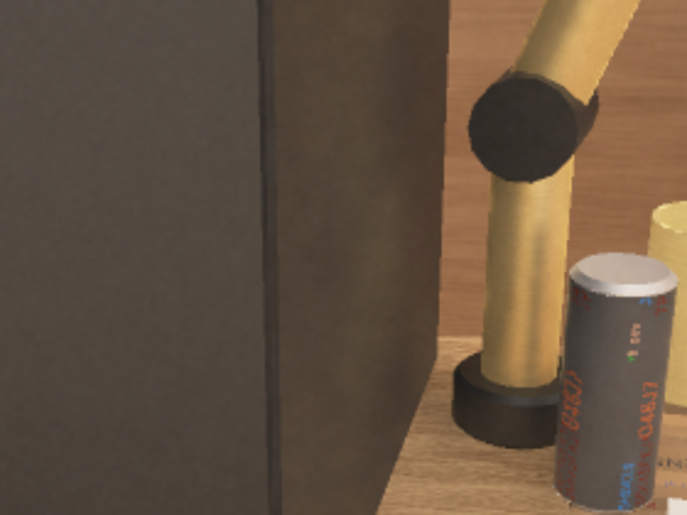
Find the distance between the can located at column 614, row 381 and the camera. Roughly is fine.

about 67 centimeters

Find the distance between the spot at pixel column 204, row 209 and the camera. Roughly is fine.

about 44 centimeters

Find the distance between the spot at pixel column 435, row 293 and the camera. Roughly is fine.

about 85 centimeters

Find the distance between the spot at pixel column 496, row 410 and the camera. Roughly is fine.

about 76 centimeters

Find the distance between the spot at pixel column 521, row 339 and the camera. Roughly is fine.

about 76 centimeters

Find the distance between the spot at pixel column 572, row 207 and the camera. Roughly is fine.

about 121 centimeters

